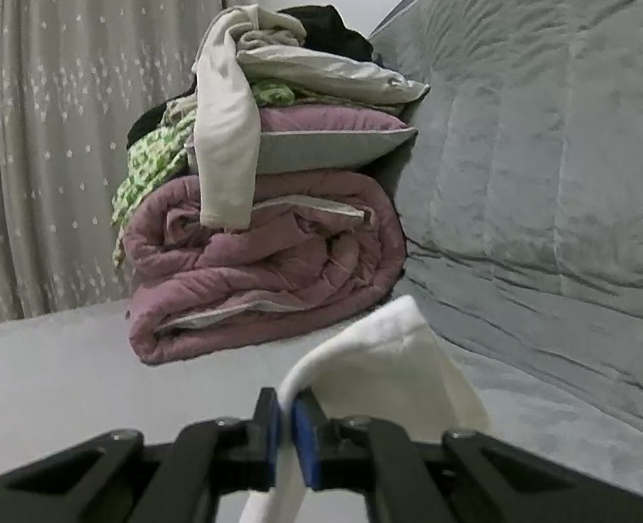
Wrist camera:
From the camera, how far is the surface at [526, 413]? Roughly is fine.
0.41 meters

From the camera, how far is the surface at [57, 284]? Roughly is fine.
2.15 meters

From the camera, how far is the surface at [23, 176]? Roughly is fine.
2.05 meters

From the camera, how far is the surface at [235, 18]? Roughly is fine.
0.83 meters

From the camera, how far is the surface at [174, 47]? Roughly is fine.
2.27 meters

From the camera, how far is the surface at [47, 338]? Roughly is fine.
0.99 meters

